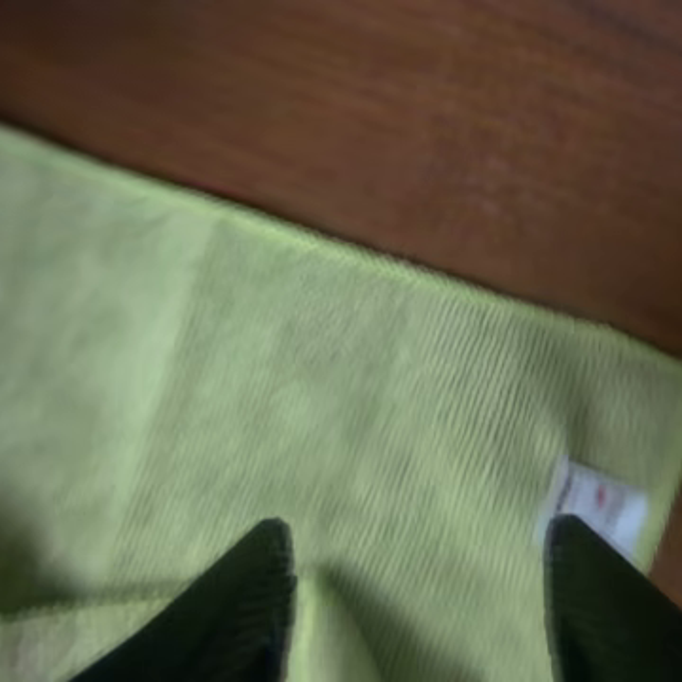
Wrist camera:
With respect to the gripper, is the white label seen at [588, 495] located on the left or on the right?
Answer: right
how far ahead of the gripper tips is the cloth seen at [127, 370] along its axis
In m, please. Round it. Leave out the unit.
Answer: 0.09
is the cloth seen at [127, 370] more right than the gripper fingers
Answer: No
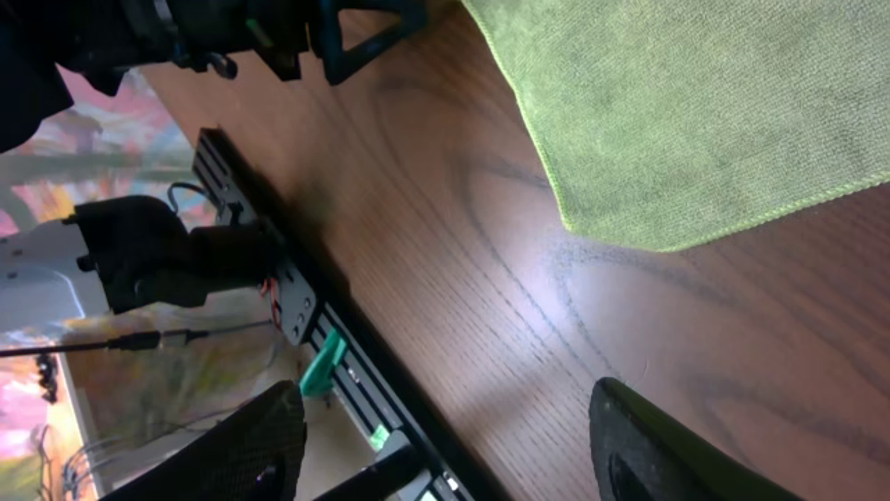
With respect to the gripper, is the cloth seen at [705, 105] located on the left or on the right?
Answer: right
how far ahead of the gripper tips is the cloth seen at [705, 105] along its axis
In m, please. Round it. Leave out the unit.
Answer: 0.15
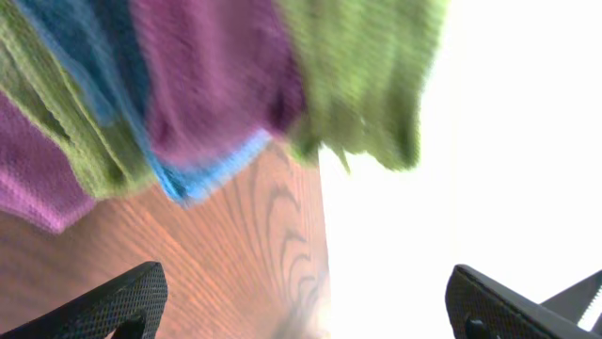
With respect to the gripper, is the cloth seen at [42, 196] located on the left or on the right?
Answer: left
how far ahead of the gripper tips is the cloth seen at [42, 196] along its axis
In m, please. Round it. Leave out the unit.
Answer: 0.03
